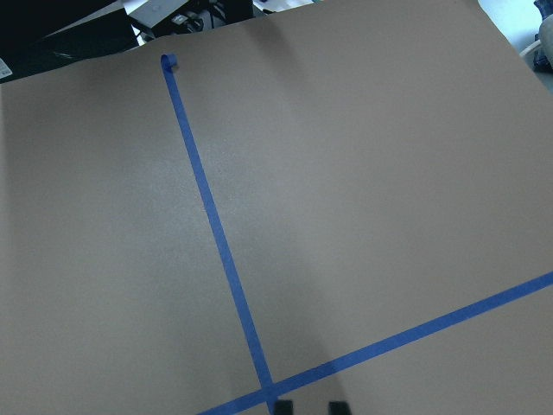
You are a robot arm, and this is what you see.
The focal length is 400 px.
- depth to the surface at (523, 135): 422 millimeters
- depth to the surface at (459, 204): 390 millimeters
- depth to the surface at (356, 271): 363 millimeters
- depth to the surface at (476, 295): 355 millimeters
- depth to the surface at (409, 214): 386 millimeters
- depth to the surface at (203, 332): 341 millimeters
